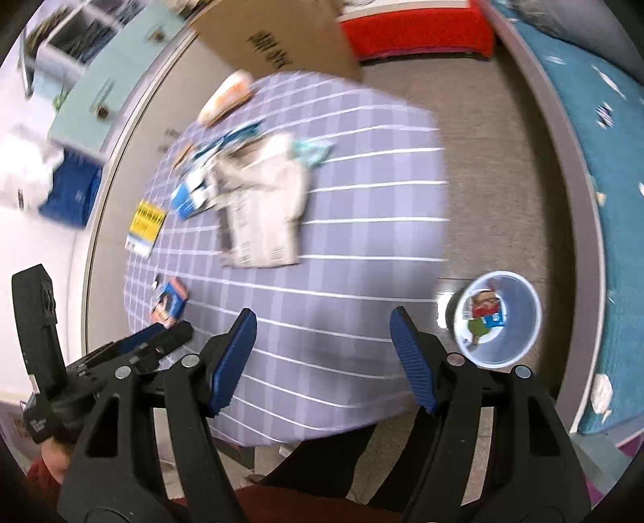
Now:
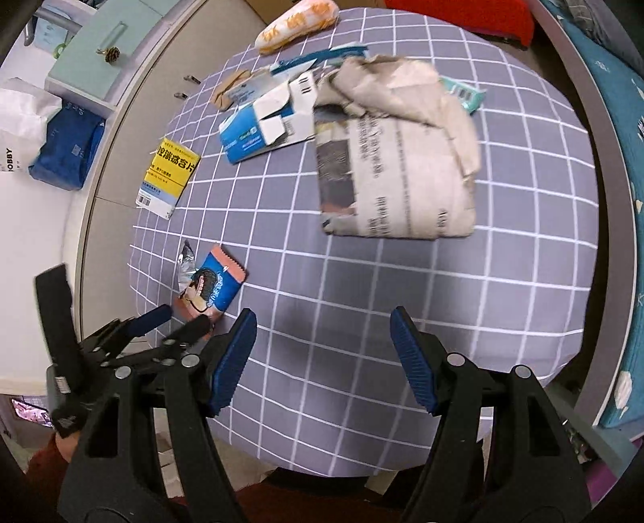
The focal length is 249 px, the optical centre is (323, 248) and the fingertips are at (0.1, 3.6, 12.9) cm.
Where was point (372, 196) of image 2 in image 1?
[242, 241]
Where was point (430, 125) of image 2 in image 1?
[274, 188]
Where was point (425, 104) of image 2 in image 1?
[269, 174]
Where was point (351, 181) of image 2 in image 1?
[232, 232]
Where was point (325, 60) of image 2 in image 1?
[227, 143]
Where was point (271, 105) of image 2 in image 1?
[196, 181]
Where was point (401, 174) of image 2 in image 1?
[255, 226]
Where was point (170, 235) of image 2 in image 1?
[149, 270]
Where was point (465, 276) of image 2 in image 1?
[294, 291]
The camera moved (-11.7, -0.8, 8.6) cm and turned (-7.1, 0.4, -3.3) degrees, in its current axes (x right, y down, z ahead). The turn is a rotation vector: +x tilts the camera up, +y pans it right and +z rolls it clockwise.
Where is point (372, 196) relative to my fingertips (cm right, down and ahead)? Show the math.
Same point in image 1: (242, 241)
Lens distortion: small
Without the rotation = (242, 241) rotated by (7.1, -0.4, 3.3) degrees = (240, 205)
Parallax in x = 240 - 372 = -132 px
Pixels from centre = 240 - 323 = -83 px
Depth = (focal length · move right - pixels from centre · move ahead) / parallax = (249 · (-11.7) - (-83) · 8.6) / (-132) = (-2913.3 - (-713.8)) / (-132) = -2199.5 / (-132) = 16.7 cm
Right of the camera ≈ 3.4 cm
Down from the camera ≈ -3.6 cm
Offset = (right, down, depth) - fingertips = (3.4, -3.6, 16.7) - (0.1, 3.6, 12.9) = (3.3, -7.2, 3.8) cm
Between the fingers? no
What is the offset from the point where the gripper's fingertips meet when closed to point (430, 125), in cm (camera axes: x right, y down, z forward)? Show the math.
Same point in image 1: (274, 188)
Lens distortion: too large to triangulate
Depth by eye ≈ 13.6 cm
Right of the camera ≈ 6.9 cm
Down from the camera ≈ -8.0 cm
Offset = (right, down, depth) - fingertips = (6.9, -8.0, 13.6) - (0.1, 3.6, 12.9) = (6.8, -11.6, 0.7) cm
Between the fingers? no
